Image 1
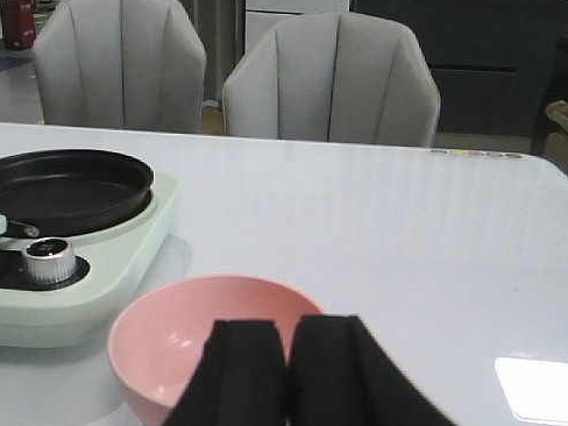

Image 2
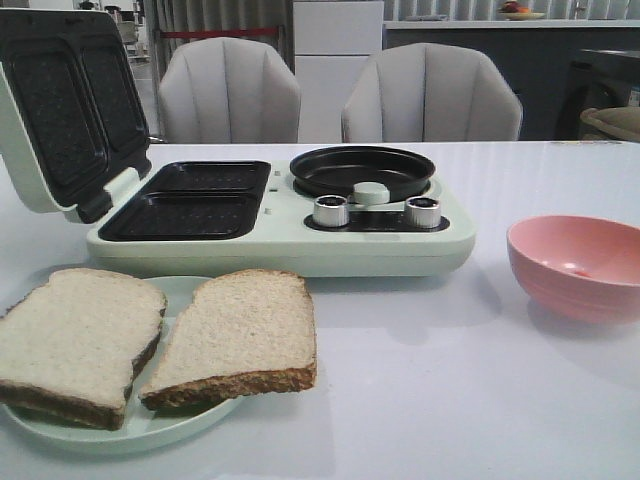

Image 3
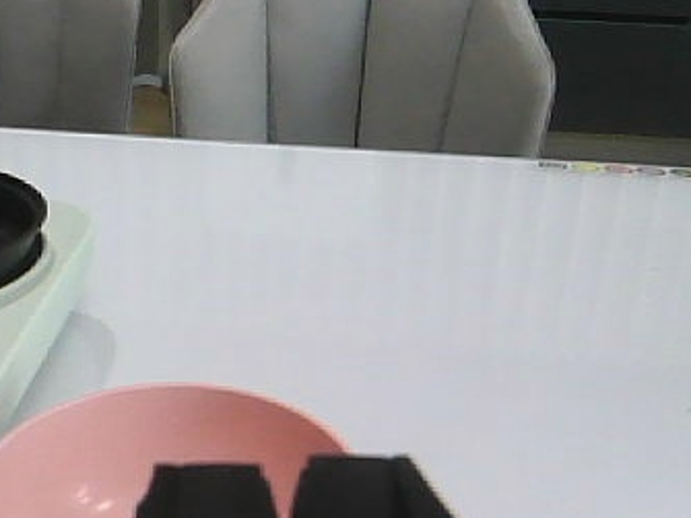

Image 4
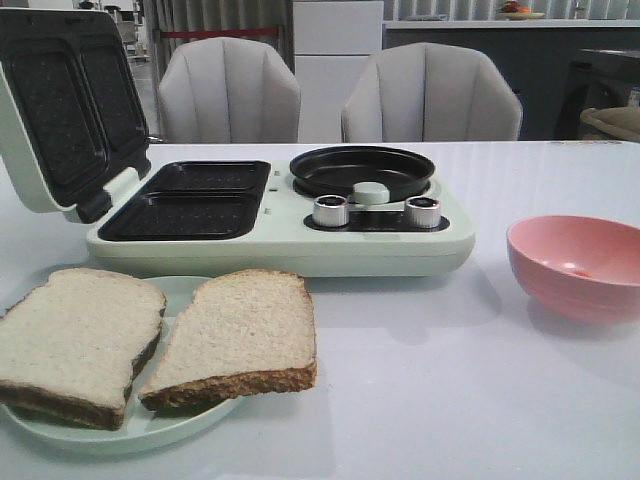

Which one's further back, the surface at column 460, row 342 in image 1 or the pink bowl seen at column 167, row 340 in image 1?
It would be the surface at column 460, row 342 in image 1.
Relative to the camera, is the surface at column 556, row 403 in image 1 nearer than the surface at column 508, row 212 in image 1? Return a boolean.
True
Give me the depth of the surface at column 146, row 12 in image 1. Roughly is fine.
It's about 1721 mm away.
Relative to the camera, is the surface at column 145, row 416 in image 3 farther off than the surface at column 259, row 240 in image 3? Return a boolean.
False
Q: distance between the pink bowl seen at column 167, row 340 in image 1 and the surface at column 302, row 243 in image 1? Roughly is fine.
That's roughly 237 mm.
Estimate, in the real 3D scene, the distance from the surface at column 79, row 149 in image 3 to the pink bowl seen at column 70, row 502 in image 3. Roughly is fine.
About 543 mm, straight-line.
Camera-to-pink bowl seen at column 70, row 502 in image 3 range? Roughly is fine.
Approximately 367 mm.
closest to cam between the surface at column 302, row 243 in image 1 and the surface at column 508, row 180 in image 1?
The closer one is the surface at column 302, row 243 in image 1.
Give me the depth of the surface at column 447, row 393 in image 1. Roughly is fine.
The camera is 394 mm from the surface at column 447, row 393 in image 1.
